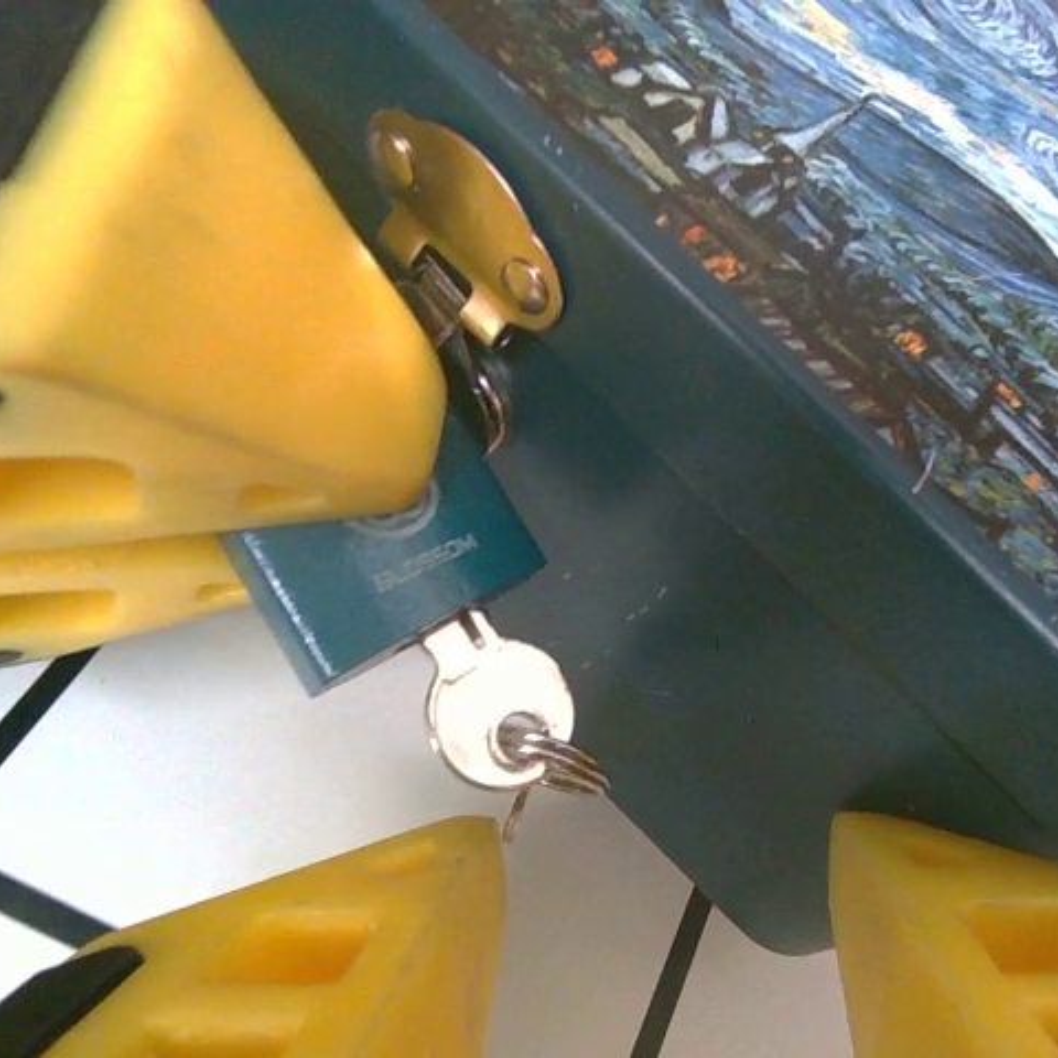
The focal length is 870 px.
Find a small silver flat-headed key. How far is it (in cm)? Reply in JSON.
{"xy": [492, 710], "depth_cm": 8.2}
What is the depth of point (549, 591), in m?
0.111
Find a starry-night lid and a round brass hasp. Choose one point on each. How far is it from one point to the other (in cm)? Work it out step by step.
Starry-night lid: at (1003, 397), depth ≈ 7.6 cm
Round brass hasp: at (463, 210), depth ≈ 7.4 cm
Gap across the image ≈ 4.9 cm
Depth gap = 7.6 - 7.4 = 0.2 cm
Straight-line distance = √(gap across the image² + depth gap²) = √(4.9² + 0.2²) = 4.9 cm
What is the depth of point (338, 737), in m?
0.129
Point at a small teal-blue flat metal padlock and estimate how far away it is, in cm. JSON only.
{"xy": [397, 578], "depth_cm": 7.6}
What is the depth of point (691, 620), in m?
0.094
